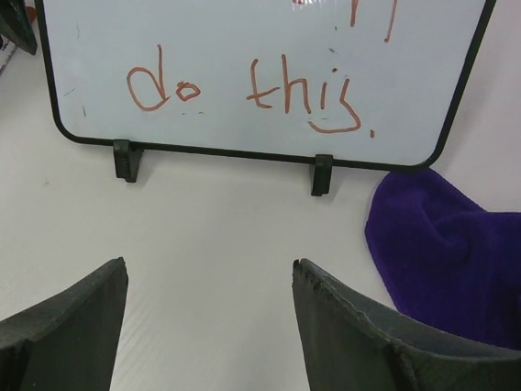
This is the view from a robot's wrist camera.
How far should you strafe to line up with the purple cloth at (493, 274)? Use a full sentence. -> With respect to the gripper tips, the lateral displacement of the purple cloth is 19.5 cm to the right.
What distance along the pointing axis separates the jaws from the purple cloth? Use a full sentence. -> Depth-wise, along the approach, the purple cloth lies in front of the fingers by 6.1 cm.
